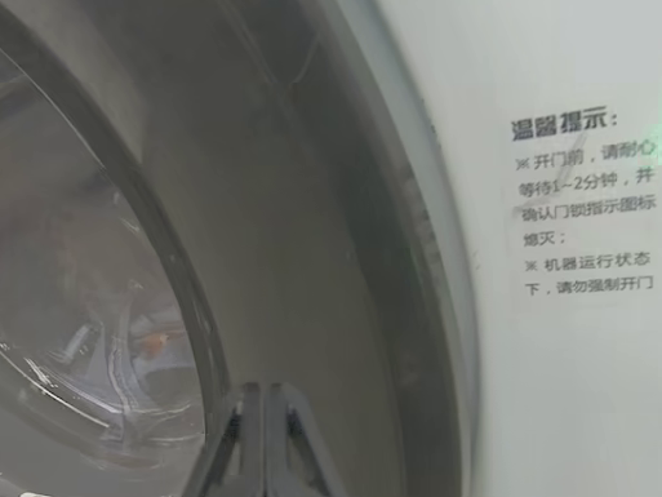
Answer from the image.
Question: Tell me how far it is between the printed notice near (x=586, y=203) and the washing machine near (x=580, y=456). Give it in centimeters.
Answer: 7.9

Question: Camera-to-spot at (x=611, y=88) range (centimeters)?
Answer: 15.7

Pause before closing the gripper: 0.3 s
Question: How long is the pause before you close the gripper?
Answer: 0.3 s

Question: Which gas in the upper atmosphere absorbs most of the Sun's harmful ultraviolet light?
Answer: Ozone

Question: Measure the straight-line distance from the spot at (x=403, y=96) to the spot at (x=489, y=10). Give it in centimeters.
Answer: 2.6

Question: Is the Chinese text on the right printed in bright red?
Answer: No, the Chinese text is dark grey or black, not bright red.

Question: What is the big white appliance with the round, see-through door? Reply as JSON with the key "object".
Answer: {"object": "washing machine"}

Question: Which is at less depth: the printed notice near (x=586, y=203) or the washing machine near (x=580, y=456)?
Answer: printed notice

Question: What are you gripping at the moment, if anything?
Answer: Nothing that can be seen

